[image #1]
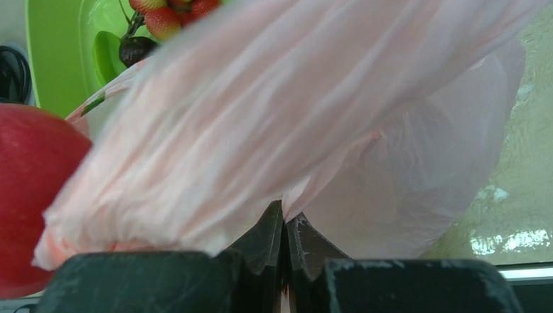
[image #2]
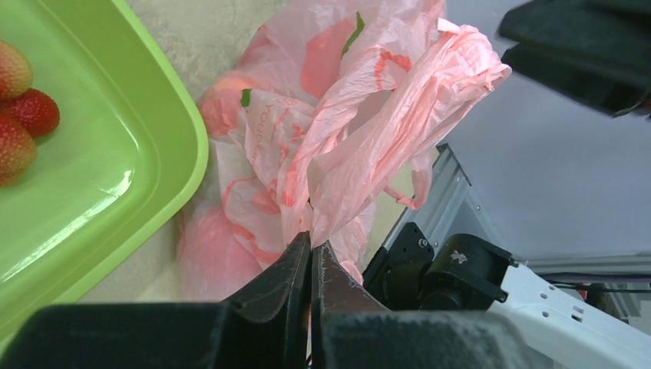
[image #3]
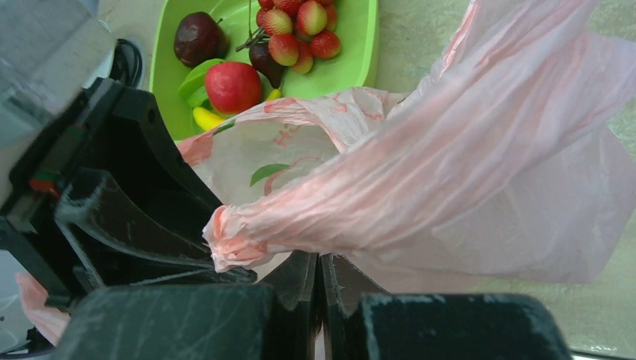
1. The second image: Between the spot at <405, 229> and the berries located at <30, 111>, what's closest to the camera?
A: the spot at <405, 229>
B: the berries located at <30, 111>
B
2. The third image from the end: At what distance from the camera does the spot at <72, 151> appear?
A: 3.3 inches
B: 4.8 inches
B
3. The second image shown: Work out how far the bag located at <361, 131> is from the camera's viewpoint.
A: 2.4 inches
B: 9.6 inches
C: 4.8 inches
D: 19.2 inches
C
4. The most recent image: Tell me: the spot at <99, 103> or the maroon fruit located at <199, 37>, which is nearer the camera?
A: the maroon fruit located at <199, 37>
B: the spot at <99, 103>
B
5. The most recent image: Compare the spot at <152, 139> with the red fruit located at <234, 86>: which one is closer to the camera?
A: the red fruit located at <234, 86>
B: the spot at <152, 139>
B
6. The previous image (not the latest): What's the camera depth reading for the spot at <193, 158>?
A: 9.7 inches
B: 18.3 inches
A
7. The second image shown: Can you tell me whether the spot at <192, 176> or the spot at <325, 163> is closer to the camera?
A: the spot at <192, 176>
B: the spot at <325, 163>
B
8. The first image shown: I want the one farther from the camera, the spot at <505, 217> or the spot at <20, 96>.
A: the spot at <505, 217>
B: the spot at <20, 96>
B
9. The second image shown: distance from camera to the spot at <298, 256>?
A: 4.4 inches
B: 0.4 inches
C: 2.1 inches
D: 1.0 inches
A
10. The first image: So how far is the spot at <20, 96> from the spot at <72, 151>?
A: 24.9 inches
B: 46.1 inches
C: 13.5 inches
A
